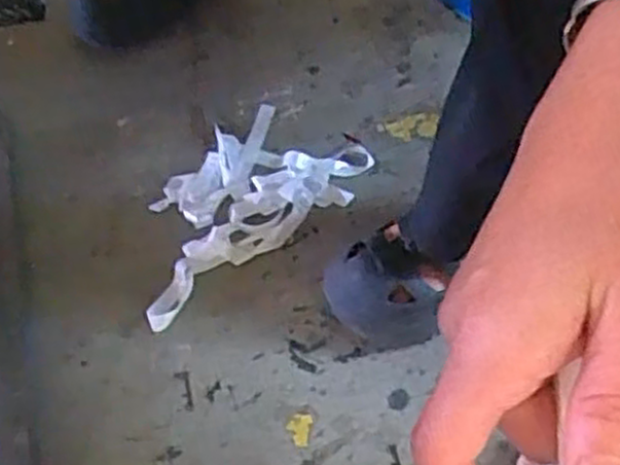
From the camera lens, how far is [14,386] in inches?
29.41

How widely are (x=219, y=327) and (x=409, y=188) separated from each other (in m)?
0.252

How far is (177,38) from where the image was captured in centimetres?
95.4

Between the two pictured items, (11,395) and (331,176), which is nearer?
(11,395)

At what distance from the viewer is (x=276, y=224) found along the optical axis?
0.837 meters

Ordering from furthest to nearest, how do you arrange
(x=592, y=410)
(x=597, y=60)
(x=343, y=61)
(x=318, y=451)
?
(x=343, y=61), (x=318, y=451), (x=597, y=60), (x=592, y=410)

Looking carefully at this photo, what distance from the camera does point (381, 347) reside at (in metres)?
0.766

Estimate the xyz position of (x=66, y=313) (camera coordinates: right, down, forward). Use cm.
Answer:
(-24.1, 8.0, 79.0)

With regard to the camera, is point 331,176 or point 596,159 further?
point 331,176

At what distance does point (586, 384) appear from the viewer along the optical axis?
0.722 ft

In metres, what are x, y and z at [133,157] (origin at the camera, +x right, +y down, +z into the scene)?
(-0.199, -0.084, 0.899)

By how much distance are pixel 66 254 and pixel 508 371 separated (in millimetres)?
683

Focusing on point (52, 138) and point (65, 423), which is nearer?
point (65, 423)

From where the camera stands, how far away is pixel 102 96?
92.1 cm

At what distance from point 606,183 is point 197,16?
84.2cm

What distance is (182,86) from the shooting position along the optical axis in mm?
947

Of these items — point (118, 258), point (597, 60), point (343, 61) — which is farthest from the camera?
point (343, 61)

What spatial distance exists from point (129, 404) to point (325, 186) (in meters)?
0.300

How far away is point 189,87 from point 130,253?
0.749 feet

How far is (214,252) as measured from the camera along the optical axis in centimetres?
81.8

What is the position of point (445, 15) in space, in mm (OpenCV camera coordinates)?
(168, -267, 993)

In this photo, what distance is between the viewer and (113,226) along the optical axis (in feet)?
2.801

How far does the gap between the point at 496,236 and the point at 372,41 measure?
76.6 centimetres
